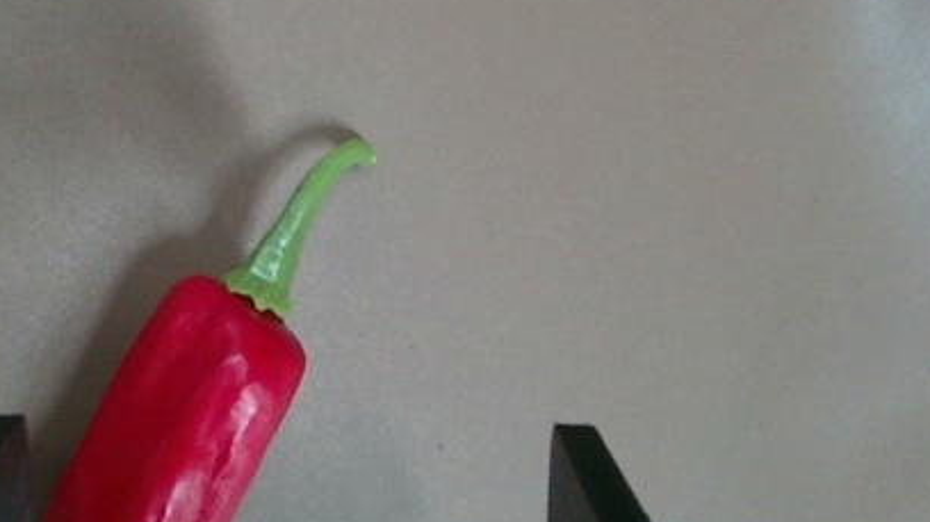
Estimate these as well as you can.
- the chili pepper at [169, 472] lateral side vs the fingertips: left
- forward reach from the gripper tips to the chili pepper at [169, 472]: 0.015 meters
